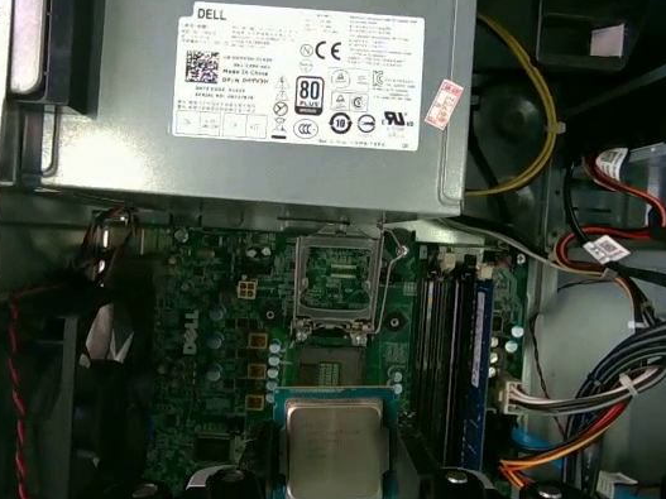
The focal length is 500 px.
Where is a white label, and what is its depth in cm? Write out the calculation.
Position in the image: (300, 75)
Edges: (174, 68), (421, 84)
Size in the image = sqrt((421 - 174)^2 + (84 - 68)^2) = 248 px
Actual size: about 7.8 cm
Distance = focal length * actual size / size in the image = 500 * 7.8 / 248 = 15.7 cm
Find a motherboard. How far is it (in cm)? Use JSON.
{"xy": [219, 315], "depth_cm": 29.4}
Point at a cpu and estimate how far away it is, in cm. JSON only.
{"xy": [334, 446], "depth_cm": 15.1}
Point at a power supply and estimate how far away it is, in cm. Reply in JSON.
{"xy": [282, 176], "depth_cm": 15.8}
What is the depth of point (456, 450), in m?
0.293
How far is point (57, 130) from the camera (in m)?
0.154
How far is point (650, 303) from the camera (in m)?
0.269
